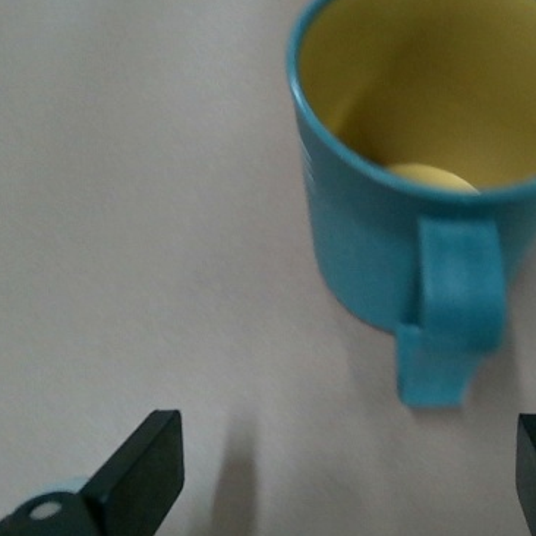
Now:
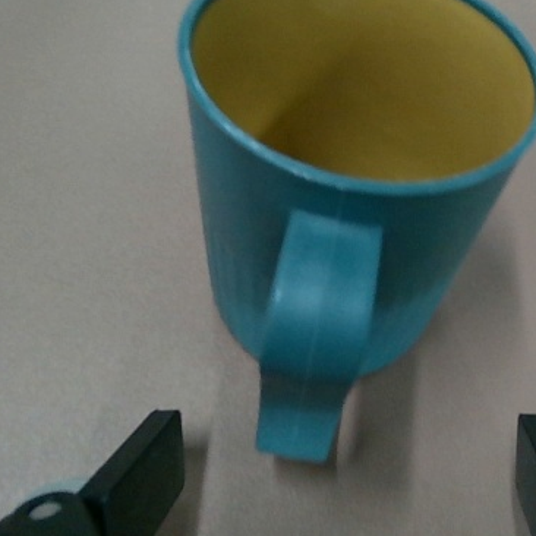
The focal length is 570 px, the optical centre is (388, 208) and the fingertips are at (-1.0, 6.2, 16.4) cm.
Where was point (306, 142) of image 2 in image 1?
[380, 131]
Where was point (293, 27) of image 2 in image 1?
[365, 37]
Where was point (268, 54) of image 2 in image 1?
[347, 66]
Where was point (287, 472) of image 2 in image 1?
[423, 417]
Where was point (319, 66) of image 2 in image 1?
[389, 64]
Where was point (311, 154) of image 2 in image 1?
[387, 143]
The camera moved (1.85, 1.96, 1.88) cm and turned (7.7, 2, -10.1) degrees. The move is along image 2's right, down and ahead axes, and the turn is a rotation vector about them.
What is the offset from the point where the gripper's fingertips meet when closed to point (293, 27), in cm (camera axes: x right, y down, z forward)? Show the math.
Same point in image 1: (365, 37)
Lens distortion: small
Corrected for the turn = (365, 37) rotated by (-7.7, -2, 10.1) degrees = (369, 114)
Parallax in y = 114 - 27 = 87 px
Pixels from centre = 114 - 208 = -94 px
Depth = (focal length × move down - pixels from centre × move ahead) / parallax = (570 × 1.96 - (-94) × 1.88) / 87 = (1117.2 - (-176.72)) / 87 = 1293.92 / 87 = 14.9 cm
Right of the camera = (x - centre x) × depth / focal length = (293 - 388) × 14.9 / 570 = -2.5 cm
Down from the camera = (y - centre y) × depth / focal length = (27 - 208) × 14.9 / 570 = -4.7 cm
Offset = (right, down, depth) - fingertips = (-2.5, -4.7, 14.9) - (-1.0, 6.2, 16.4) = (-1.5, -10.9, -1.5) cm
Would closing now pinch that exact spot? no
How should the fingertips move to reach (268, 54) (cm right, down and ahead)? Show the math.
Same point in image 1: (347, 66)
Lens distortion: small
Corrected for the turn = (347, 66) rotated by (-7.7, -2, 10.1) degrees = (347, 138)
Parallax in y = 138 - 54 = 84 px
Pixels from centre = 138 - 208 = -70 px
Depth = (focal length × move down - pixels from centre × move ahead) / parallax = (570 × 1.96 - (-70) × 1.88) / 84 = (1117.2 - (-131.6)) / 84 = 1248.8 / 84 = 14.9 cm
Right of the camera = (x - centre x) × depth / focal length = (268 - 388) × 14.9 / 570 = -3.1 cm
Down from the camera = (y - centre y) × depth / focal length = (54 - 208) × 14.9 / 570 = -4.0 cm
Offset = (right, down, depth) - fingertips = (-3.1, -4.0, 14.9) - (-1.0, 6.2, 16.4) = (-2.1, -10.2, -1.5) cm
Would closing now pinch that exact spot? no
